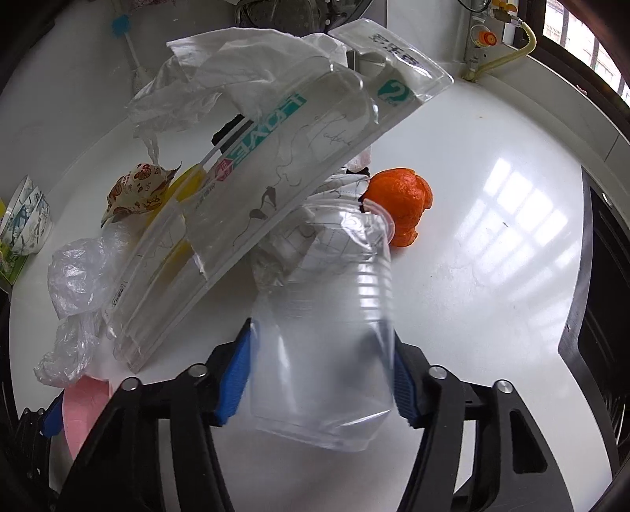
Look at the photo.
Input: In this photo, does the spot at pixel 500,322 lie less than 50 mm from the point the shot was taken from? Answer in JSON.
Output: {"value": false}
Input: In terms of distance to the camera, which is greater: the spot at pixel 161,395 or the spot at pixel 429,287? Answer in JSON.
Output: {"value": "spot at pixel 429,287"}
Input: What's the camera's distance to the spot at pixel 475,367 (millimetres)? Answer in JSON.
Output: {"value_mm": 107}
